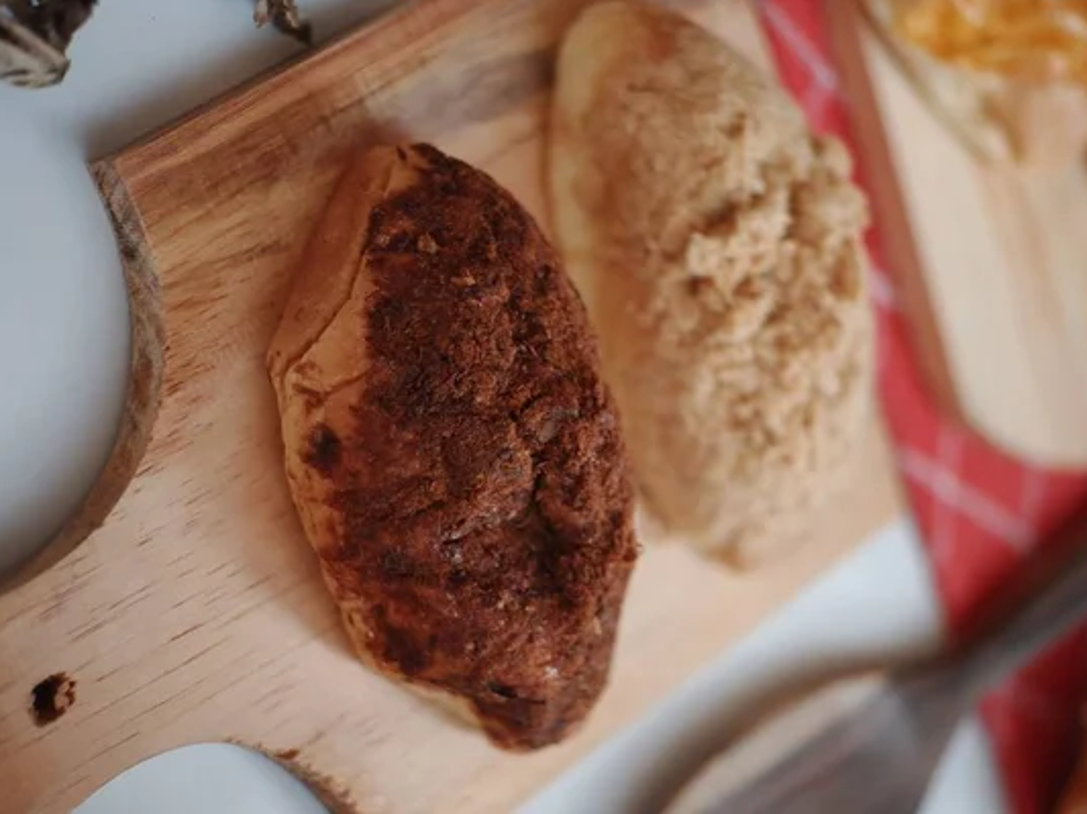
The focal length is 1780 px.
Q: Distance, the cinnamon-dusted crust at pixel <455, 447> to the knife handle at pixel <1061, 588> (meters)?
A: 0.209
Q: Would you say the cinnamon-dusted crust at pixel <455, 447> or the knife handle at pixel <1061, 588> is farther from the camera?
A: knife handle
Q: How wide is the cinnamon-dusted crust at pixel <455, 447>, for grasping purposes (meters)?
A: 0.060
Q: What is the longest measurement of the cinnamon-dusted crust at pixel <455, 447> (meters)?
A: 0.112
